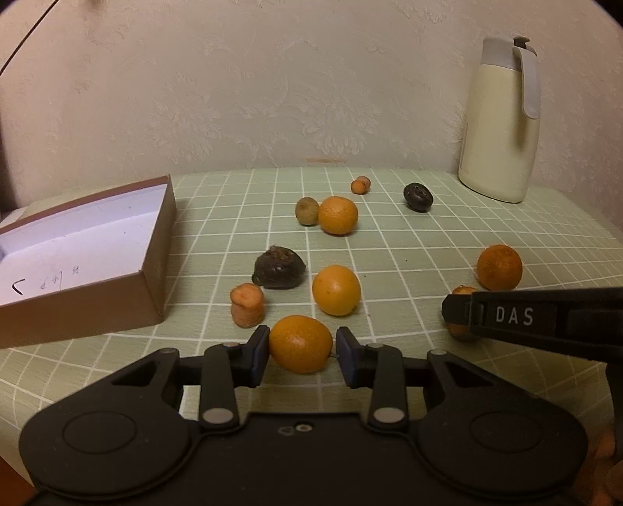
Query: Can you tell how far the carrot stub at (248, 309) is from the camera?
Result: 18.0 centimetres or so.
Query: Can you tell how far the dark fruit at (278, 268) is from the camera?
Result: 21.3 centimetres or so.
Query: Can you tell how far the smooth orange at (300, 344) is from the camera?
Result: 13.9 centimetres or so.
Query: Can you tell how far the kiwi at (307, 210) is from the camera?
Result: 28.8 centimetres or so.
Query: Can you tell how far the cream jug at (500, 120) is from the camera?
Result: 31.8 centimetres or so.
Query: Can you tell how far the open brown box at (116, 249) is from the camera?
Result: 26.6 centimetres or so.
